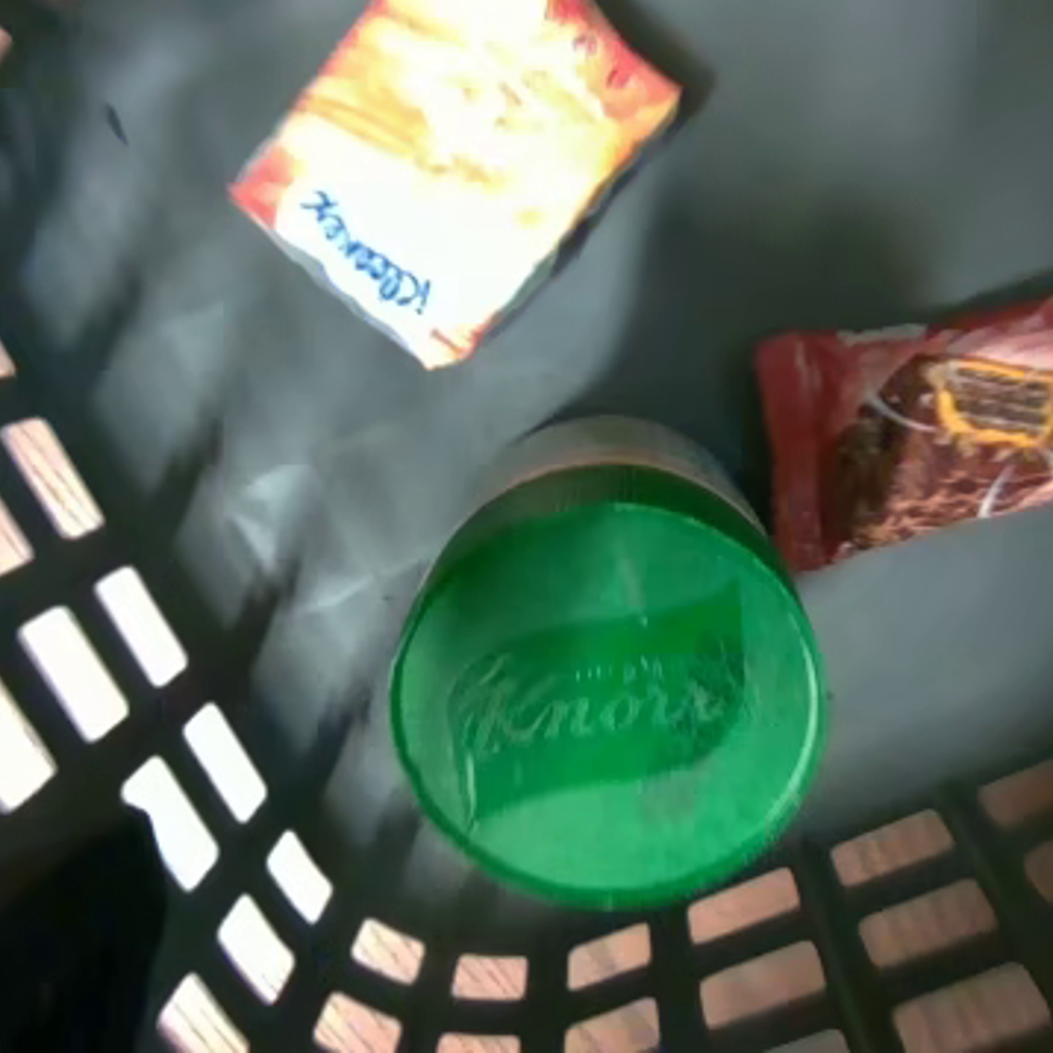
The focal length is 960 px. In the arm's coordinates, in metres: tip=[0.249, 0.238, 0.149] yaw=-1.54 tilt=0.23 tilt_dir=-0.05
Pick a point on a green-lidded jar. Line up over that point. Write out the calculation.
Green-lidded jar: pixel (607, 701)
Where the gripper would land: (595, 683)
Offset right in the image ≈ 0.002 m
Offset up in the image ≈ -0.003 m
Image right, in the arm's axes = (cos(yaw), sin(yaw)) = (cos(-1.54), sin(-1.54)) = (0.031, -1.000)
Image up, in the arm's axes = (-sin(yaw), cos(yaw)) = (1.000, 0.031)
Move = offset right × image right + offset up × image up = 0.002 × (0.031, -1.000) + (-0.003) × (1.000, 0.031) = (-0.003, -0.002) m
Goal = tip + move = (0.249, 0.238) + (-0.003, -0.002) = (0.246, 0.236) m
Distance to move = √((-0.003)² + (-0.002)²) = 0.004 m
Lined up to begin with (within 0.02 m)? 0.004 < 0.02, so yes
